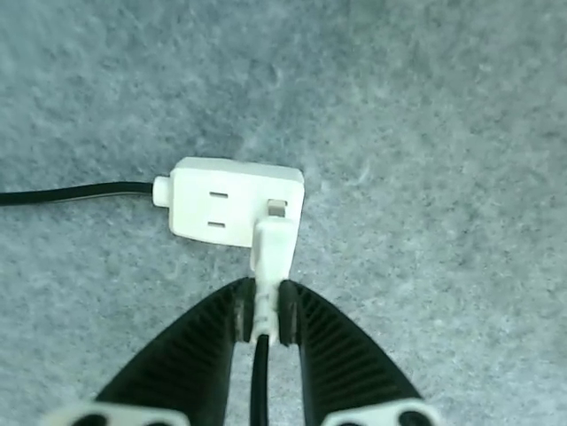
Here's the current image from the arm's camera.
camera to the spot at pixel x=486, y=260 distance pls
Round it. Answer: Around 15 cm
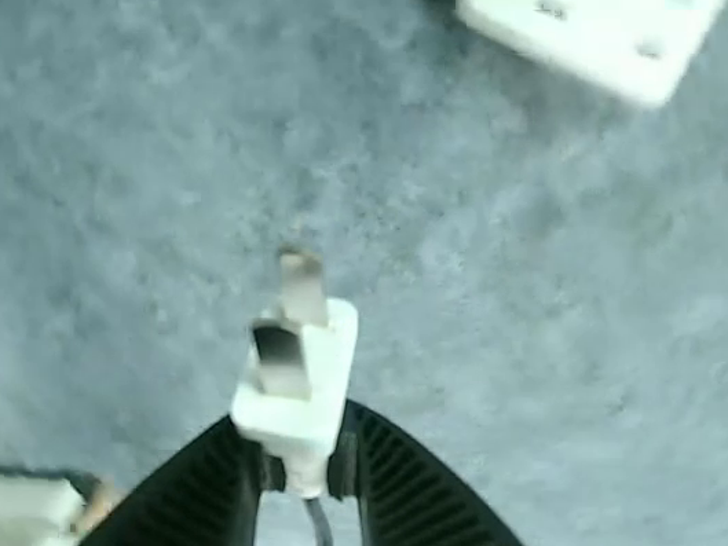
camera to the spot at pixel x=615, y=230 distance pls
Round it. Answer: Around 17 cm
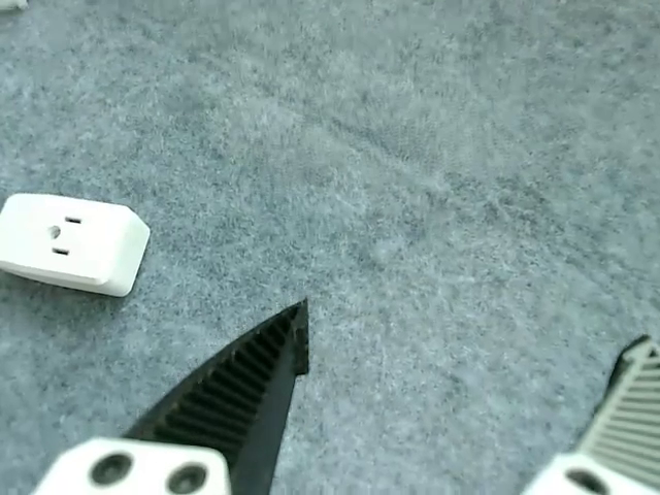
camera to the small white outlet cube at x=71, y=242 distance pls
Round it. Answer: Around 16 cm
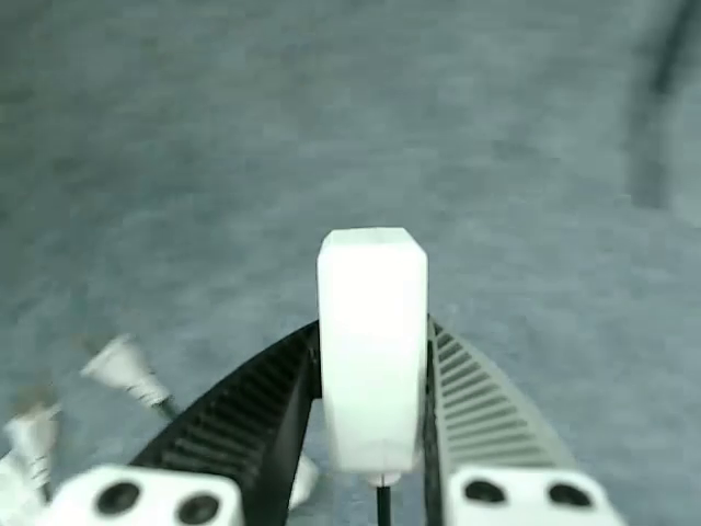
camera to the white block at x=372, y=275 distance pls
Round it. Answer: Around 10 cm
